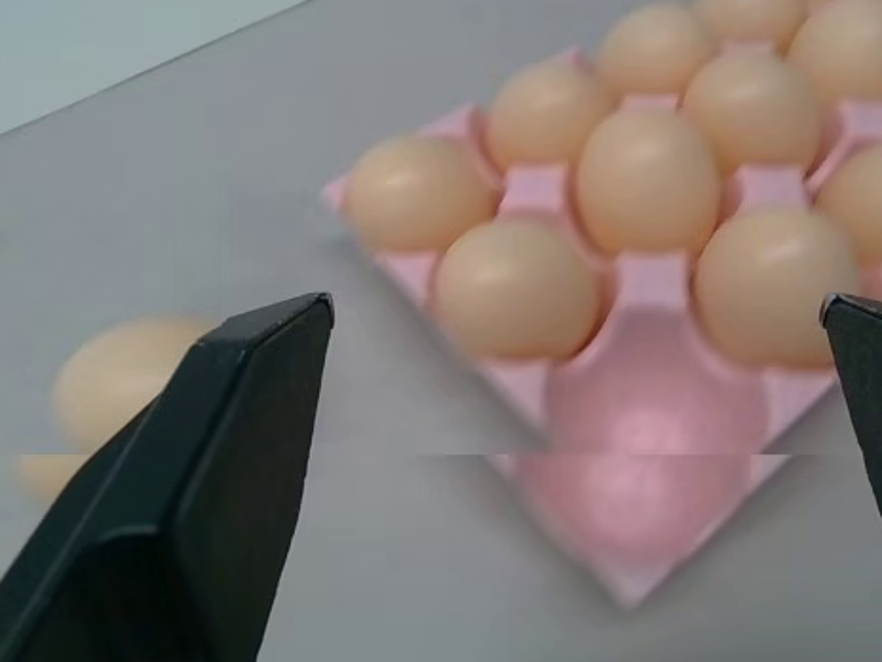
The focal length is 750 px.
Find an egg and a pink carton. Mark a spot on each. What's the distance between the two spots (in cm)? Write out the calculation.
Egg: at (649, 185), depth: about 18.9 cm
Pink carton: at (656, 427), depth: about 18.4 cm
Offset across the image: about 6.0 cm
Depth offset = 18.9 - 18.4 = 0.5 cm
Straight-line distance = sqrt(offset across the image^2 + depth offset^2) = sqrt(6.0^2 + 0.5^2) = 6.0 cm
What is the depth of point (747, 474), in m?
0.164
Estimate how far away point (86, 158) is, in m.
0.269
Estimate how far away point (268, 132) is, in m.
0.275
